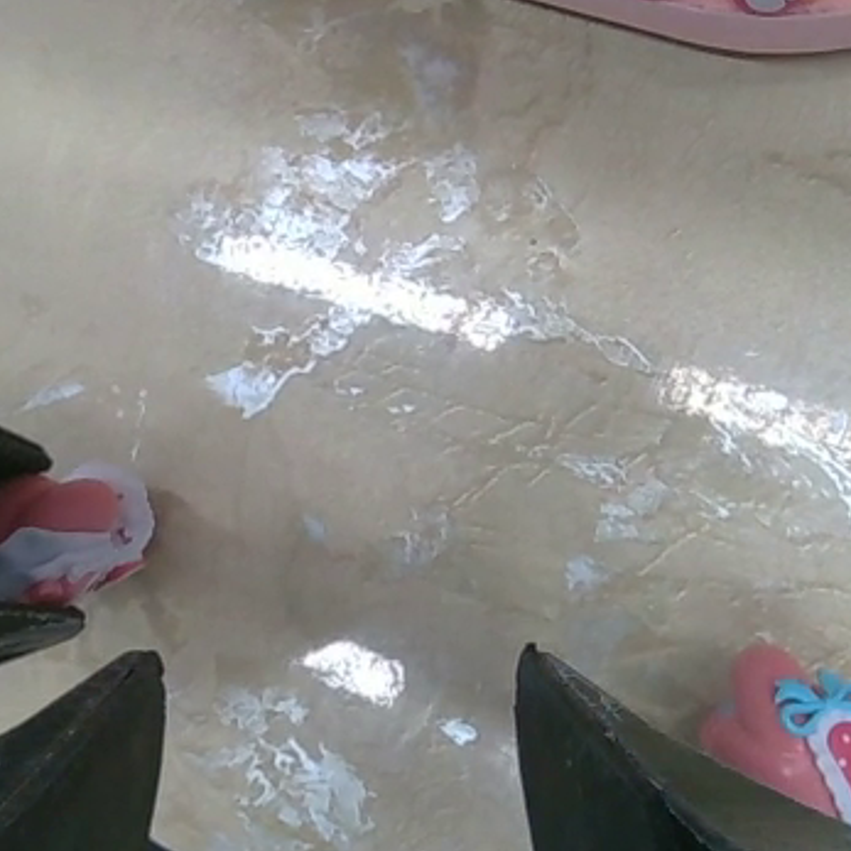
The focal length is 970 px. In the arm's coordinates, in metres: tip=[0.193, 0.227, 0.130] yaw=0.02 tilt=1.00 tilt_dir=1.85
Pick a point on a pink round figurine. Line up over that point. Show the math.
Pink round figurine: pixel (42, 540)
Spot straight below the gripper: (506, 652)
Gap right in the picture ≈ -0.096 m
Gap up in the picture ≈ 0.028 m
Picture right, in the arm's axes = (cos(yaw), sin(yaw)) = (cos(0.02), sin(0.02)) = (1.000, 0.020)
Picture up, in the arm's axes = (-sin(yaw), cos(yaw)) = (-0.020, 1.000)
Move = gap right × picture right + gap up × picture up = -0.096 × (1.000, 0.020) + 0.028 × (-0.020, 1.000) = (-0.097, 0.026) m
New position = tip + move = (0.193, 0.227) + (-0.097, 0.026) = (0.096, 0.253) m
Length of the move = √((-0.097)² + 0.026²) = 0.100 m
Lined up before the move (within 0.02 m)? 0.100 ≥ 0.02, so no
